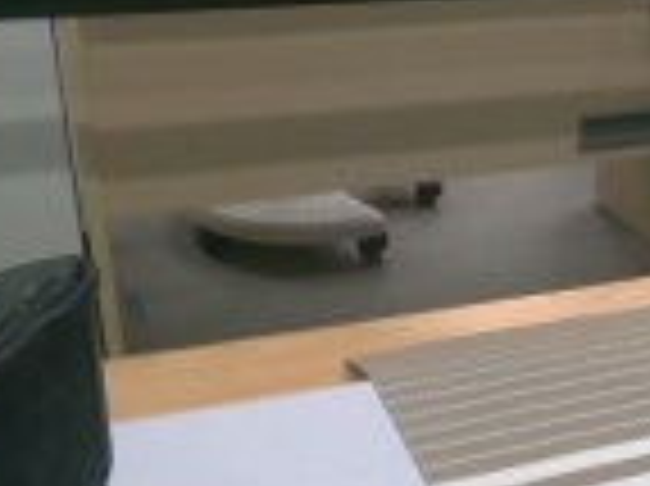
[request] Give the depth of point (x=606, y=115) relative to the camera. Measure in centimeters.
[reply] 162.8
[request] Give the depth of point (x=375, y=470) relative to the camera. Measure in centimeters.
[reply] 40.7
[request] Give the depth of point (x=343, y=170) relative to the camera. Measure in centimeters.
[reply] 156.4
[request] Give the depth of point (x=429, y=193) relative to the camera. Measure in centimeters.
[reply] 236.0
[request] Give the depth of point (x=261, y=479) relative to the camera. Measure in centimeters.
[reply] 40.6
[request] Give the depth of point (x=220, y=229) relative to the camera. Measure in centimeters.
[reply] 208.0
